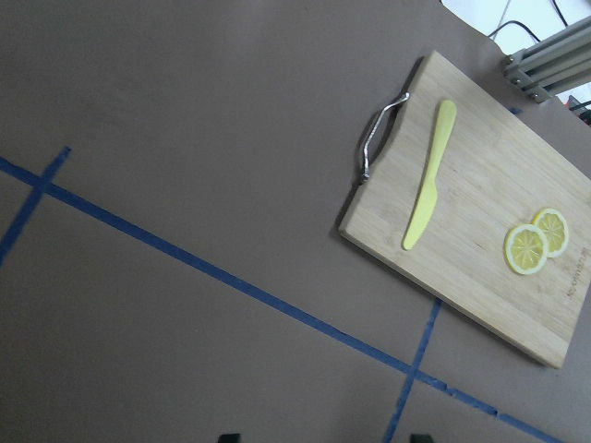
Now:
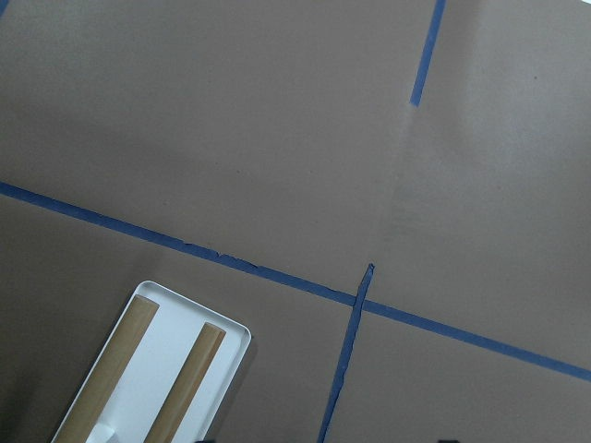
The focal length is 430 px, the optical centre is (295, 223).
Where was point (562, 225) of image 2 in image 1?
[291, 155]
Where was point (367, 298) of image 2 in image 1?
[52, 181]
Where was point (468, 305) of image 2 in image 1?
[169, 211]
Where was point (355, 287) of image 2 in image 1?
[42, 167]
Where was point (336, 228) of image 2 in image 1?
[34, 100]
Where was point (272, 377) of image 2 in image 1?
out of view
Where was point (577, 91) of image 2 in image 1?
[343, 32]
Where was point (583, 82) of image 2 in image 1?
[351, 25]
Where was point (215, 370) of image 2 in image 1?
out of view
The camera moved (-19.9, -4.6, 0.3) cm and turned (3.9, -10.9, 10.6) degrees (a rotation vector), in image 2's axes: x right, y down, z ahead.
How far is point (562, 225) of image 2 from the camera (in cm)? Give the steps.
Same point in image 1: (291, 155)
Lens distortion: small
With the camera's turn undone = (291, 155) rotated by (-3.9, 10.9, -10.6) degrees = (363, 178)
Shift in x = 363 - 562 = -199 px
Pixels from centre = 363 - 295 = 68 px
Depth = (focal length * move right - pixels from centre * move ahead) / shift = (430 * (-19.9) - 68 * 0.3) / (-199) = (-8557 - 20.4) / (-199) = -8577.4 / (-199) = 43.1 cm
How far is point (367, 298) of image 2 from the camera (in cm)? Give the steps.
Same point in image 1: (52, 181)
Lens distortion: small
With the camera's turn undone = (52, 181) rotated by (-3.9, 10.9, -10.6) degrees = (150, 247)
Shift in x = 150 - 367 = -217 px
Pixels from centre = 150 - 295 = -145 px
Depth = (focal length * move right - pixels from centre * move ahead) / shift = (430 * (-19.9) - (-145) * 0.3) / (-217) = (-8557 - (-43.5)) / (-217) = -8513.5 / (-217) = 39.2 cm
